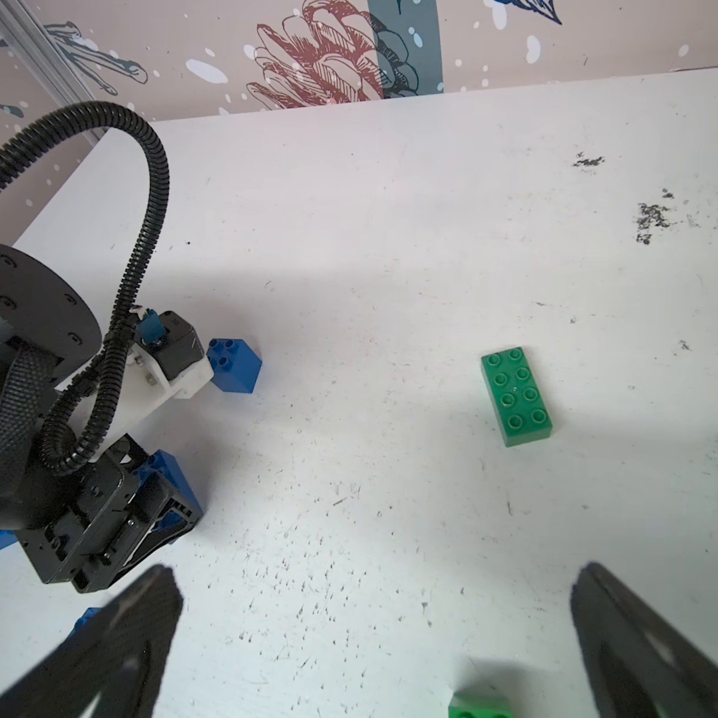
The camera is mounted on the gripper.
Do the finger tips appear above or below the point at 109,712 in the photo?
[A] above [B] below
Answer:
A
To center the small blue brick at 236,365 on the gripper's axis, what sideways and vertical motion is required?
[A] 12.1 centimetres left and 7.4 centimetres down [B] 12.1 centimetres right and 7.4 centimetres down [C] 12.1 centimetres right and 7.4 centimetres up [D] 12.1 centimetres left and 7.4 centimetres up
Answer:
A
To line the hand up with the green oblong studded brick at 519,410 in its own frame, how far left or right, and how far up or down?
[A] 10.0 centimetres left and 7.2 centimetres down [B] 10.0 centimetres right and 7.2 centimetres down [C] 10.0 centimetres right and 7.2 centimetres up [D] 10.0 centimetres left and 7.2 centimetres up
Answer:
B
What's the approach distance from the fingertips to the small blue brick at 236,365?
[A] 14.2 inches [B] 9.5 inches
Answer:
B
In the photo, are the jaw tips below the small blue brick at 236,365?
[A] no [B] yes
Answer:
B
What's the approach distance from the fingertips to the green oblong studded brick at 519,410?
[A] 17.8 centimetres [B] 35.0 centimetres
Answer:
A
